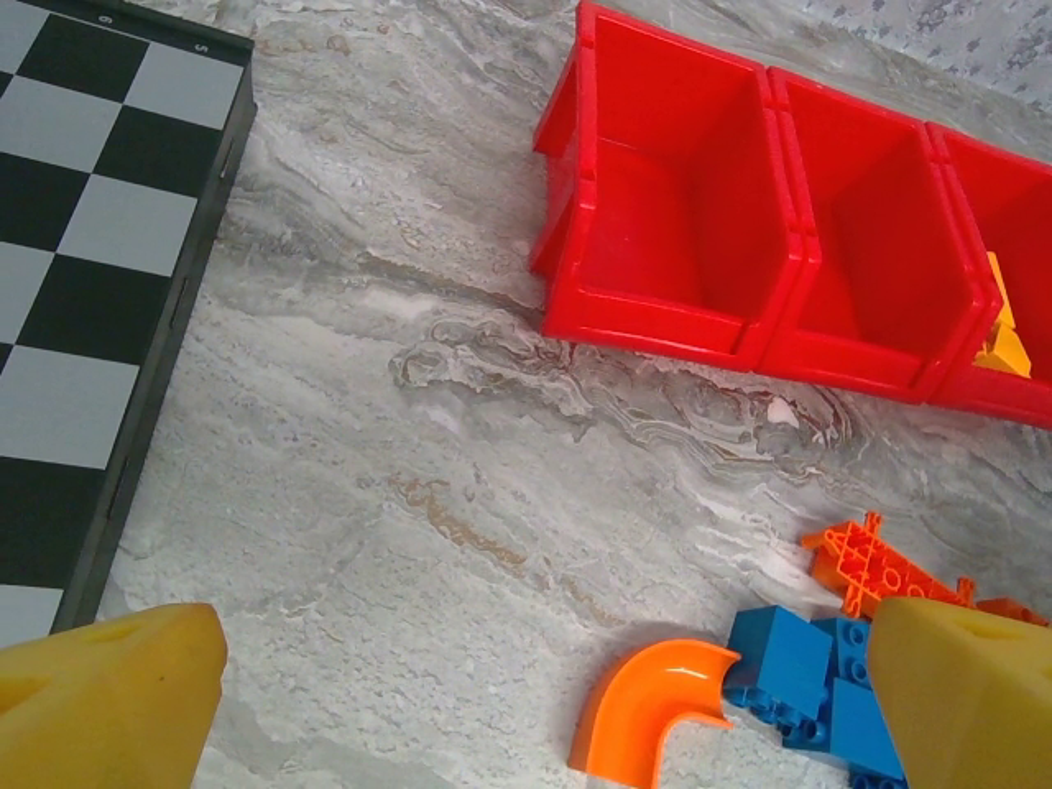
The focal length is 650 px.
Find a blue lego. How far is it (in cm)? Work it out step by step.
Pixel: (776, 681)
Edges: (770, 722), (785, 608)
Size in the image = √((785 − 770)² + (722 − 608)²) = 115 px
Actual size ≈ 5.1 cm
Depth = focal length × actual size ÷ size in the image = 650 × 5.1 ÷ 115 = 28.8 cm
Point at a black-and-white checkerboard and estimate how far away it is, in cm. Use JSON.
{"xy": [125, 99], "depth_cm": 27.6}
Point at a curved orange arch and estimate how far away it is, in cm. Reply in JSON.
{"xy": [663, 686], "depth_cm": 28.0}
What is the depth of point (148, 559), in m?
0.246
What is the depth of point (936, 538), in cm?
37.9
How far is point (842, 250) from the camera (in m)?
0.448
